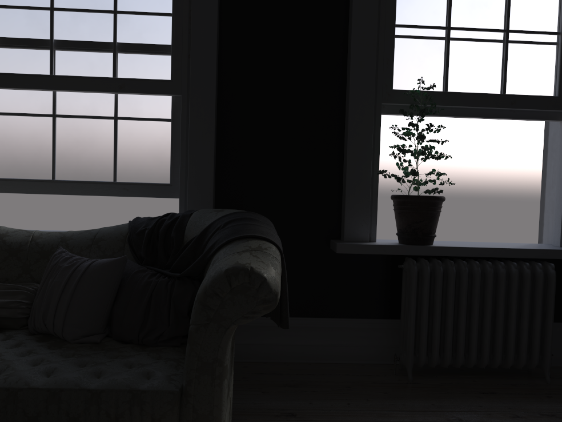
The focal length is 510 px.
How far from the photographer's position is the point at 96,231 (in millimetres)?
3109

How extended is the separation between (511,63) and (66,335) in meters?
3.41

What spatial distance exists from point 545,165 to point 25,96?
3984mm

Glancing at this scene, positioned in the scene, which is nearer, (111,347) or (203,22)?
(111,347)

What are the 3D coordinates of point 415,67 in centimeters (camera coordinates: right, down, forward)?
(96, -102, 363)

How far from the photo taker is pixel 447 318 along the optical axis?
3416 mm

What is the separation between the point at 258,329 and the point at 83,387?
1781mm

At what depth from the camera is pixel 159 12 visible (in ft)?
11.6

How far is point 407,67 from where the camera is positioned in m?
3.63

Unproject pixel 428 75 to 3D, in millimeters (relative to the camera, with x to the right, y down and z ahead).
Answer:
(1057, -967, 3642)

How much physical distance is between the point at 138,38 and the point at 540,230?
3.44 metres

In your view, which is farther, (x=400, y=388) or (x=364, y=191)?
(x=364, y=191)

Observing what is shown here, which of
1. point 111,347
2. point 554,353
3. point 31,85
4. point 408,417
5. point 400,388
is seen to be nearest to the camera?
point 111,347

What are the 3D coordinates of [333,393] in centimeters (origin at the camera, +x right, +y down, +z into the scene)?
(33, 114, 314)

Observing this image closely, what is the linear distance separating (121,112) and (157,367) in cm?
204

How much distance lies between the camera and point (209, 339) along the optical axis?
2.03 meters

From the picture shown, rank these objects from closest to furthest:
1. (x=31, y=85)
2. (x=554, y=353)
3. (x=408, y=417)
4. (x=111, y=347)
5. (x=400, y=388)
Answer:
(x=111, y=347)
(x=408, y=417)
(x=400, y=388)
(x=31, y=85)
(x=554, y=353)

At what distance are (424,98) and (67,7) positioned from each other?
257 cm

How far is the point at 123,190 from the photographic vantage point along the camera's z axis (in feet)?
11.8

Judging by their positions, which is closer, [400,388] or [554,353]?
[400,388]

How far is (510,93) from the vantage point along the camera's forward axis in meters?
3.67

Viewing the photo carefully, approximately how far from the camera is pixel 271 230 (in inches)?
98.6

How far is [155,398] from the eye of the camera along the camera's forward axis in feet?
6.69
